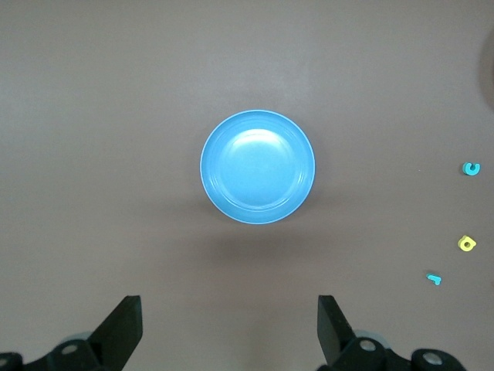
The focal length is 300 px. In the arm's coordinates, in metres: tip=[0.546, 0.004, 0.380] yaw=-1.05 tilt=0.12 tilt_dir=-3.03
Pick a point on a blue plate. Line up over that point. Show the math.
Blue plate: pixel (258, 162)
Going straight down, the gripper lands at: (254, 181)
Error right in the image: about 0.008 m
Error up in the image: about 0.034 m
Image right, in the arm's axes = (cos(yaw), sin(yaw)) = (cos(-1.05), sin(-1.05)) = (0.498, -0.867)
Image up, in the arm's axes = (-sin(yaw), cos(yaw)) = (0.867, 0.498)
Move = error right * image right + error up * image up = 0.008 * (0.498, -0.867) + 0.034 * (0.867, 0.498) = (0.033, 0.010) m
Goal = tip + move = (0.546, 0.004) + (0.033, 0.010) = (0.579, 0.014) m
Distance to move = sqrt(0.033^2 + 0.010^2) = 0.034 m
Already lined up (within 0.02 m)? 0.034 >= 0.02, so no
